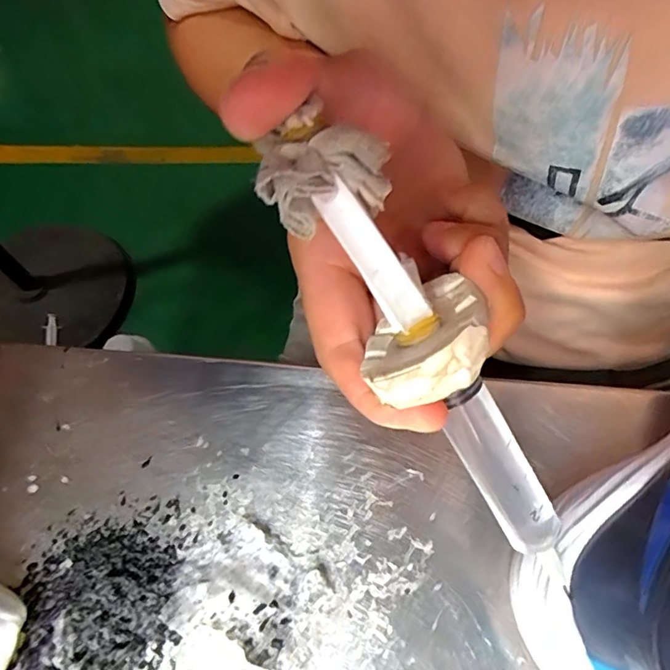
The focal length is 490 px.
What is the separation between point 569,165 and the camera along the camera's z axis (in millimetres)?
217

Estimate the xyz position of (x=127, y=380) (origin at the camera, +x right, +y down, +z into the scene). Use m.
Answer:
(-0.108, 0.024, 0.256)

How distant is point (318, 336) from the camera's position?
0.152 m

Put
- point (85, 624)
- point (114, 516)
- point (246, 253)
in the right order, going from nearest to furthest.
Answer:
point (85, 624) < point (114, 516) < point (246, 253)

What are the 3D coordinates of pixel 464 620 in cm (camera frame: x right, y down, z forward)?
(5.1, 11.3, 19.6)

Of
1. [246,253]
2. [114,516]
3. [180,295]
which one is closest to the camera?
[114,516]

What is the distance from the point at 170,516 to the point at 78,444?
60 millimetres

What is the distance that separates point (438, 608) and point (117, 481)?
152 mm

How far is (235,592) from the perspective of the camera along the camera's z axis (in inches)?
7.50

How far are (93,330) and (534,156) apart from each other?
1.108m

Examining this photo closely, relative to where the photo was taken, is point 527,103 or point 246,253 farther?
point 246,253

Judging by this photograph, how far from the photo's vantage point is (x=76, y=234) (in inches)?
51.16

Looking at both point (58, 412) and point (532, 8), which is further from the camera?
point (58, 412)

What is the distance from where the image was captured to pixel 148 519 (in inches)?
8.72

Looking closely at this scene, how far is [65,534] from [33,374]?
0.287 feet

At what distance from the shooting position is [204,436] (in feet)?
0.785

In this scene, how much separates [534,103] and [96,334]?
108.1 centimetres

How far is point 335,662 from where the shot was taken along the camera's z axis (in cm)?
19.2

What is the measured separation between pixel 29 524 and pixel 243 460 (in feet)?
0.327

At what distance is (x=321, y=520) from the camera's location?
0.711 feet

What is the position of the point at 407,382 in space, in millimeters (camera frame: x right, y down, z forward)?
(17, 11, 117)

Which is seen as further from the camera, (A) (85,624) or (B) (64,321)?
(B) (64,321)

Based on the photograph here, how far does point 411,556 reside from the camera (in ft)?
0.683
